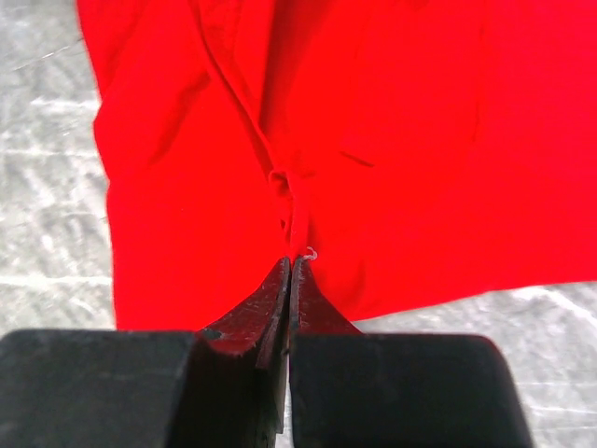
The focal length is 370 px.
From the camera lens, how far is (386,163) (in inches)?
8.05

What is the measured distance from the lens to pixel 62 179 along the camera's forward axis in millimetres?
218

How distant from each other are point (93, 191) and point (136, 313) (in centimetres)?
7.7

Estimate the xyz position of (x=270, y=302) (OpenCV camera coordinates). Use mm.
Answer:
(-9, 21, 98)

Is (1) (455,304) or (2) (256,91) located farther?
(1) (455,304)

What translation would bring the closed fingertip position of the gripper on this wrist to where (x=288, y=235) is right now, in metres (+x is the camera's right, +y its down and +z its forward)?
(-0.002, -0.013, 0.010)

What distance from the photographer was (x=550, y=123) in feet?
0.659

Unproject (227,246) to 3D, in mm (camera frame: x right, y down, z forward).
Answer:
(-44, 14, 208)

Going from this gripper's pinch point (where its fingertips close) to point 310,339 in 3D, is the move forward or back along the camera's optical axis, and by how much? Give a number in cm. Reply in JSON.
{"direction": "back", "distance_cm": 11.5}

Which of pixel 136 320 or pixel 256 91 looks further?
pixel 136 320

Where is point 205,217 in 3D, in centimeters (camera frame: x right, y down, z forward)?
(-5.7, -0.3, 20.9)

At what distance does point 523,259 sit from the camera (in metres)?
0.208

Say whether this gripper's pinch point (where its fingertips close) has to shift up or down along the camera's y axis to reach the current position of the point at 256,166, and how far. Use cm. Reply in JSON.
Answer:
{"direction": "up", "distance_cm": 4.9}

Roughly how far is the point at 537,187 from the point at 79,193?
0.267 m

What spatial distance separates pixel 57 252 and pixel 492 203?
0.851 ft

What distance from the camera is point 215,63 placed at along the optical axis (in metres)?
0.194

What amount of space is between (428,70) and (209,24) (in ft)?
0.399

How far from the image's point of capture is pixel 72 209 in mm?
220

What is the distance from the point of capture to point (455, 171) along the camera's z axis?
0.666 feet

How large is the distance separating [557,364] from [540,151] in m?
0.131

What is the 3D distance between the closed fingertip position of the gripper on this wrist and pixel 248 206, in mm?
68

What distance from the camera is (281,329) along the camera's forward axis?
8.0cm

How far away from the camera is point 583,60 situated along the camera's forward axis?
19.8 cm

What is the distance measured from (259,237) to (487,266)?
0.131 metres
